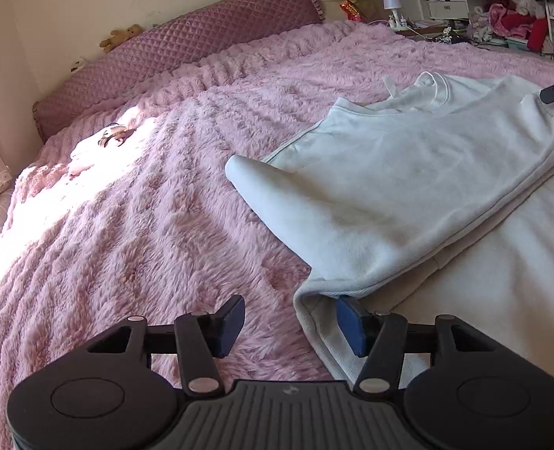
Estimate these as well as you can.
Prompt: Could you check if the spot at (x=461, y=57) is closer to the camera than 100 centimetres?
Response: yep

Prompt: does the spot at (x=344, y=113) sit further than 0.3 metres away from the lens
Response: yep

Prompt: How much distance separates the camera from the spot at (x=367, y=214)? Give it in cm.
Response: 21.4

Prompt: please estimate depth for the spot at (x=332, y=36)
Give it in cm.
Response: 121.8

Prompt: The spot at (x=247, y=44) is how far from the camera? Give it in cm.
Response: 147.7

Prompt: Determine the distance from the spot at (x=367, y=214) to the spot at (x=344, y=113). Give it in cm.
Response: 22.0

